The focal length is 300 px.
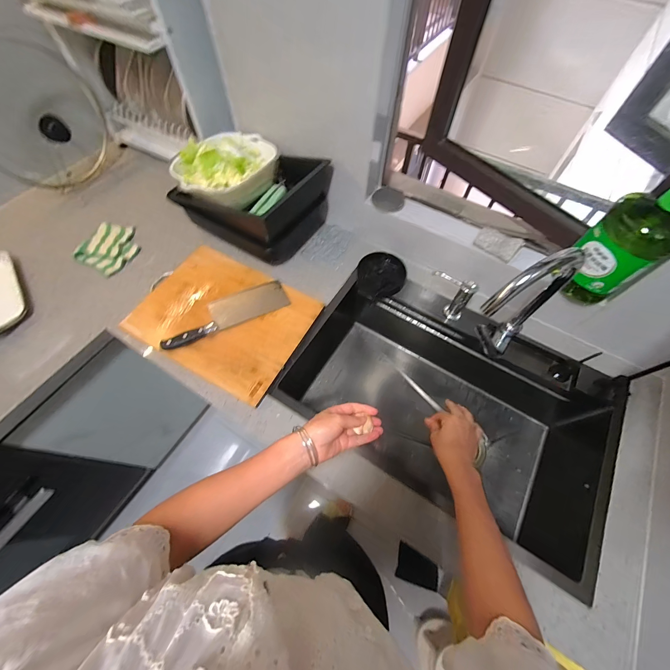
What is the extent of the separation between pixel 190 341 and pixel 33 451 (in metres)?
0.479

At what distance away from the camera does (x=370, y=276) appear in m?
0.763

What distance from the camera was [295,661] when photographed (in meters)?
0.222

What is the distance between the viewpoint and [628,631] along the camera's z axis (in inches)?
18.55

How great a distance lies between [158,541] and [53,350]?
1.892ft

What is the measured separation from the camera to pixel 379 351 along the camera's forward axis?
2.994 feet

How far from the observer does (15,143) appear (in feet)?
2.564

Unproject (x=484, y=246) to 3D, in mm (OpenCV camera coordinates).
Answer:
(335, -198, 675)

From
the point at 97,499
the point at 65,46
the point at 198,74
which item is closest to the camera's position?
the point at 198,74

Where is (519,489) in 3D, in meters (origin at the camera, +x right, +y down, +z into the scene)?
(0.450, 0.376, 0.736)

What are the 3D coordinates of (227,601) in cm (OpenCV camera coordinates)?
(-8.3, 20.6, 23.4)

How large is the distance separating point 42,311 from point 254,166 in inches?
22.99

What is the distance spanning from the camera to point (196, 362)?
642mm

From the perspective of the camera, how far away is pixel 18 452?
697 mm

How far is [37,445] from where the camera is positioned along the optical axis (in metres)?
0.710

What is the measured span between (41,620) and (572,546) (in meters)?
0.751

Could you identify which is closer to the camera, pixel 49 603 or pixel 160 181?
pixel 49 603

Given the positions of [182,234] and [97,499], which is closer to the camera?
[182,234]

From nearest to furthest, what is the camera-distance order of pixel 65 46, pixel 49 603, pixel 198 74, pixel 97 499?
pixel 49 603 → pixel 198 74 → pixel 65 46 → pixel 97 499

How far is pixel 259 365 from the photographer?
646 mm

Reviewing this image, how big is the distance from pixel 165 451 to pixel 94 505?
261 mm

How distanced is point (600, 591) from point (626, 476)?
0.687 ft

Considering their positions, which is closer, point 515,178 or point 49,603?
point 49,603
